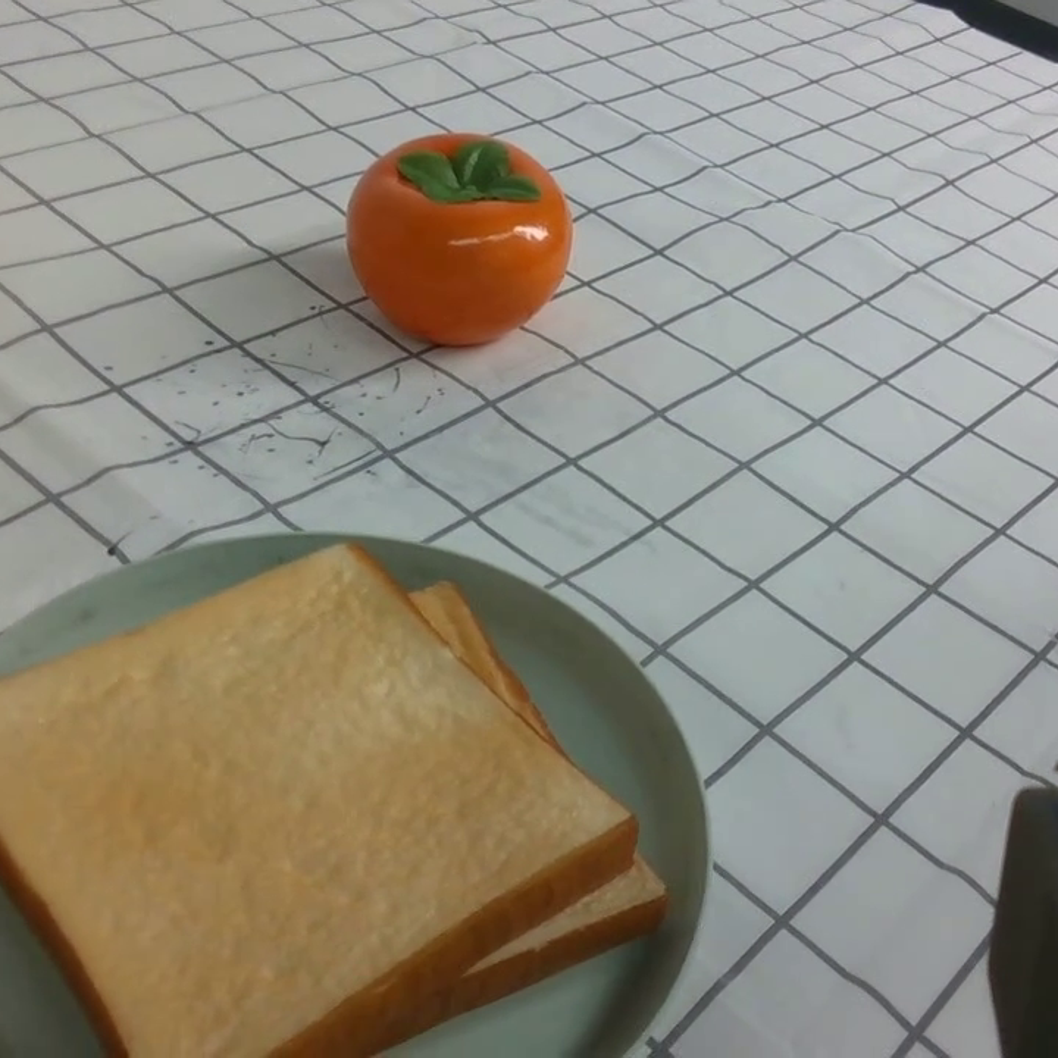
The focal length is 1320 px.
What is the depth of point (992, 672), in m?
0.44
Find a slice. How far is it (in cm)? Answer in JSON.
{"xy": [276, 817], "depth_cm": 27.8}
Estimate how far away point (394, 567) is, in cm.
38.1
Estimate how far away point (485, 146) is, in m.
0.52
